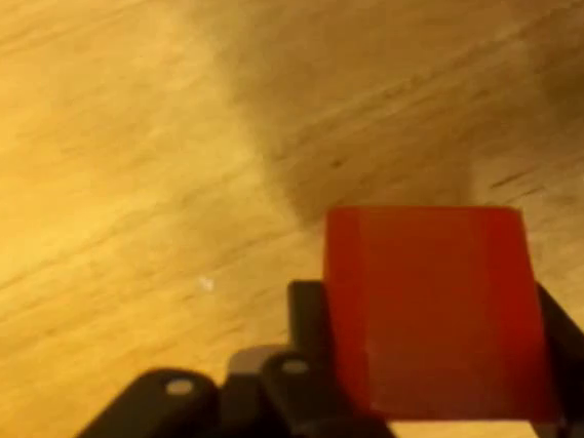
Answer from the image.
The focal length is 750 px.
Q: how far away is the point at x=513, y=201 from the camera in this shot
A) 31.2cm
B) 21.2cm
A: B
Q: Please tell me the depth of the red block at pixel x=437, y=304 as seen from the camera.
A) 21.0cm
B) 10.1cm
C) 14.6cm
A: C
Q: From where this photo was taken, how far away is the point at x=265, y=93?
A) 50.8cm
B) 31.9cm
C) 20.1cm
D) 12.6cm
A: C
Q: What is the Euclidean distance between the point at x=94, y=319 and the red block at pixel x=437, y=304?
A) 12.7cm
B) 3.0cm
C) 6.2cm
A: A
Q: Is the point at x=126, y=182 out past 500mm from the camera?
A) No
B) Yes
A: A
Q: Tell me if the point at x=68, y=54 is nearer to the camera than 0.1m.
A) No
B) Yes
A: A
